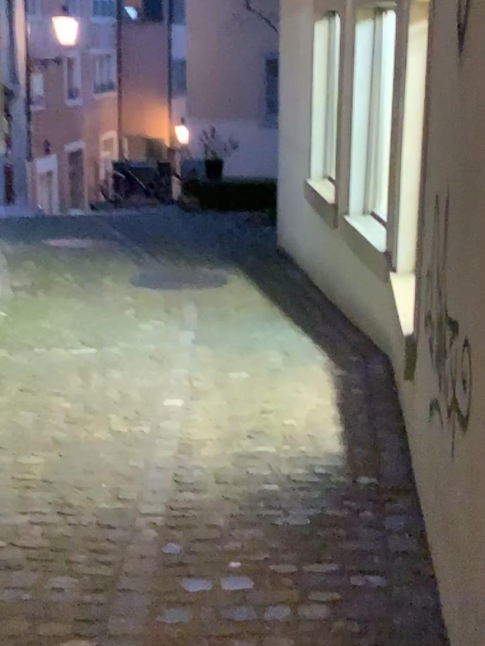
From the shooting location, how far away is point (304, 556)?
2.88m

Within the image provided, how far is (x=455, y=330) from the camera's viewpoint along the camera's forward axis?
2.44m

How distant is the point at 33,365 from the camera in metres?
4.76

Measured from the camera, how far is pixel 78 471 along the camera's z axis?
353 centimetres

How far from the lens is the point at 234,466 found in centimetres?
358

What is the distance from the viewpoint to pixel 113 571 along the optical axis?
2.79 m

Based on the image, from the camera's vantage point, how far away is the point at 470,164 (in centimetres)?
226
